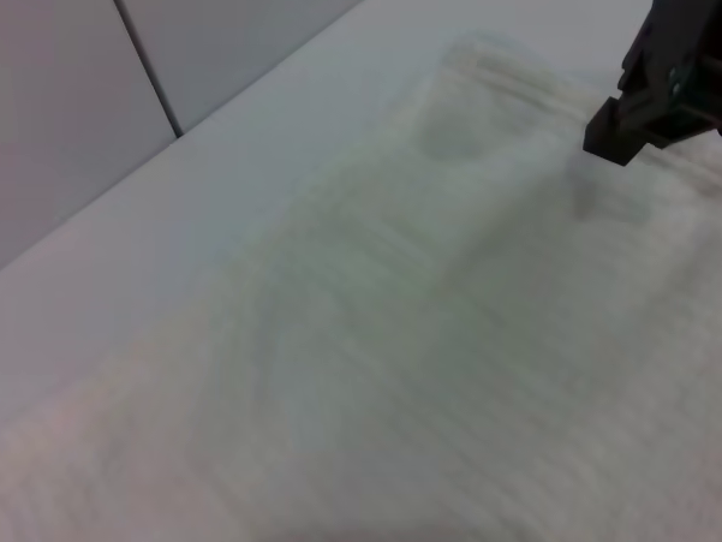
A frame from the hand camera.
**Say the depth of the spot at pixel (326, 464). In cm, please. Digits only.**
27.3

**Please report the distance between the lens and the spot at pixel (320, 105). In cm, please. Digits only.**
40.6

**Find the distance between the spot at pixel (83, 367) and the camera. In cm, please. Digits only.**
32.4

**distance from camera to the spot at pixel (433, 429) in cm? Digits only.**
27.5

